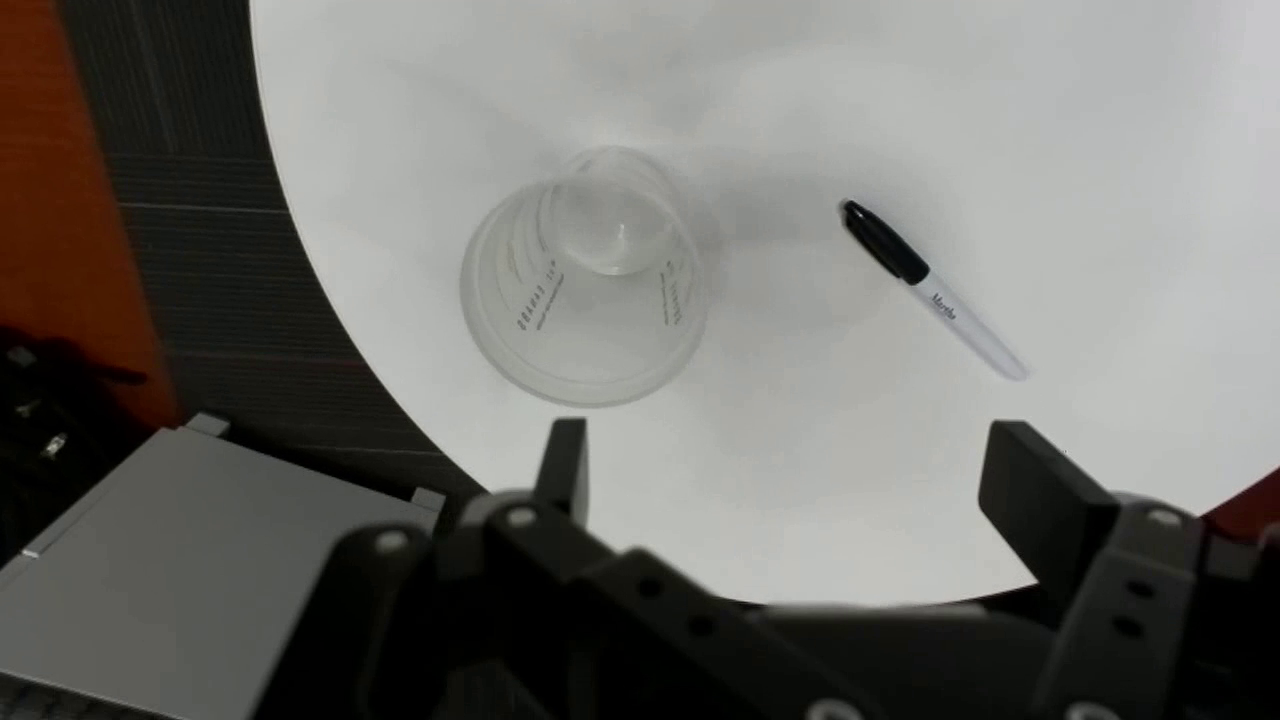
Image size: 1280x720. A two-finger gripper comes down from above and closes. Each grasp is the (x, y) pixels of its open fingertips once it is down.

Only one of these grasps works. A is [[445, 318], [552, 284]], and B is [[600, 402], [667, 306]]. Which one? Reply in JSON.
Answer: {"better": "A", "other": "slips"}

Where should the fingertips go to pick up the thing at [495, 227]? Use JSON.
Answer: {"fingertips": [[596, 306], [613, 413]]}

